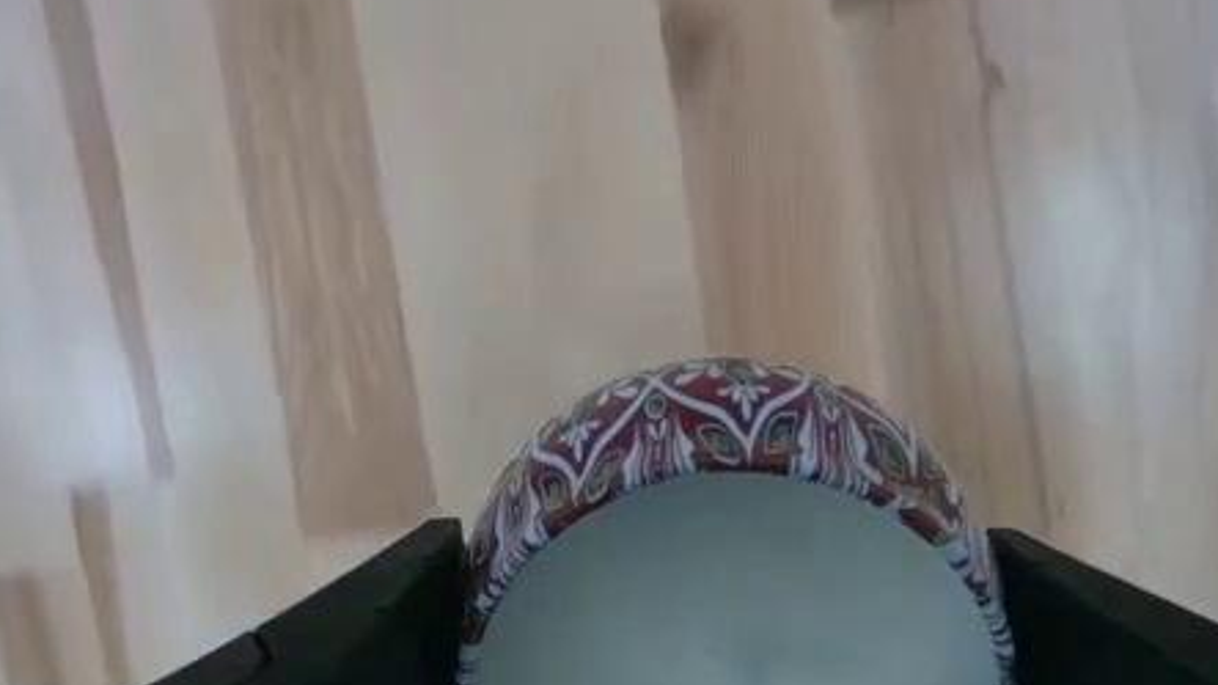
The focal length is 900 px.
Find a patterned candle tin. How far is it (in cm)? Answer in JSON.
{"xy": [727, 634], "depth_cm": 9.8}
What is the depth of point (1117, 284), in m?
0.206
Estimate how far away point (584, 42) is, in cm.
23.2
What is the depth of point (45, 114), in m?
0.275
